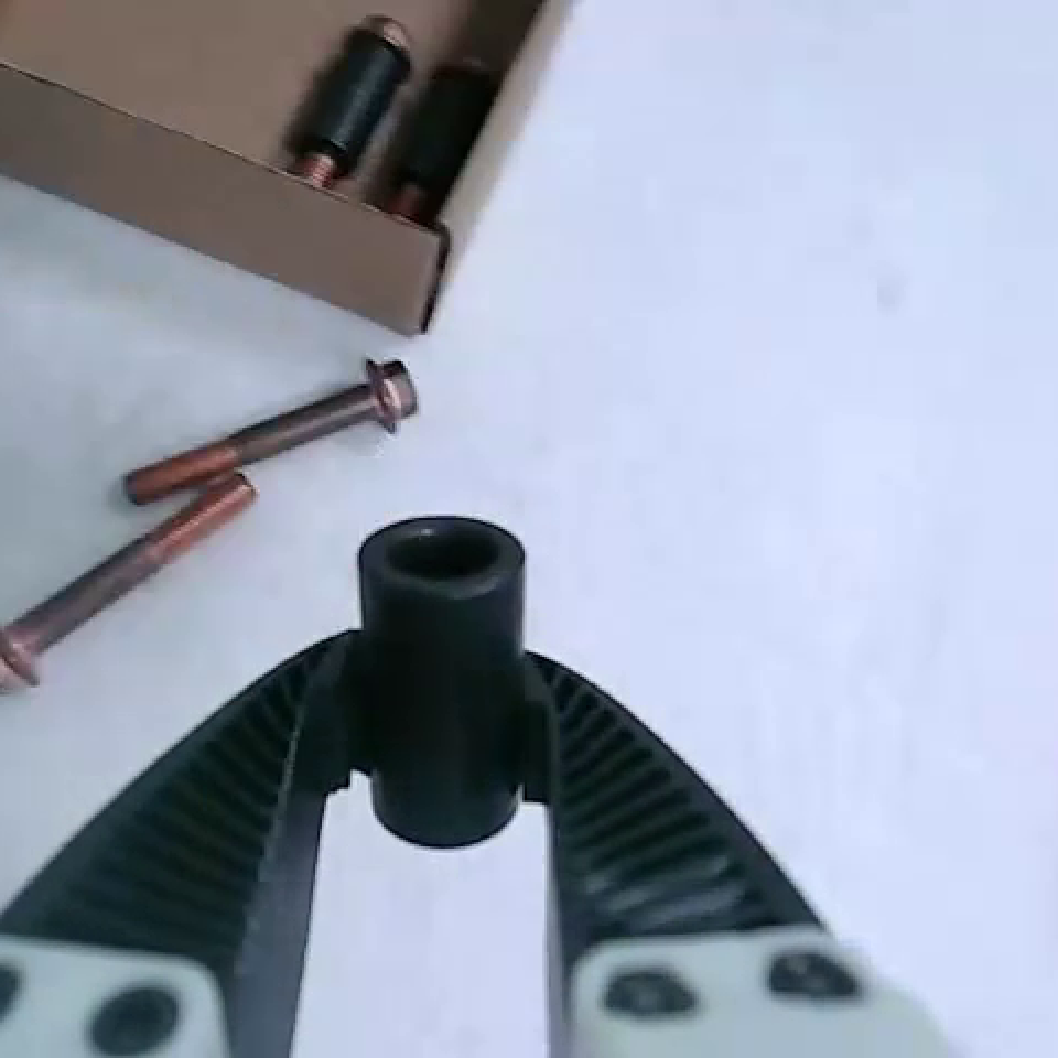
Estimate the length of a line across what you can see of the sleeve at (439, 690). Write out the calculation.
Real span ≈ 4.4 cm
Edges: (418, 518), (459, 846)
Apparent span = √((459 - 418)² + (846 - 518)²) = 331 px
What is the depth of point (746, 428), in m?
0.277
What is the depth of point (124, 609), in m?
0.242
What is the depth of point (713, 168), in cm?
29.8
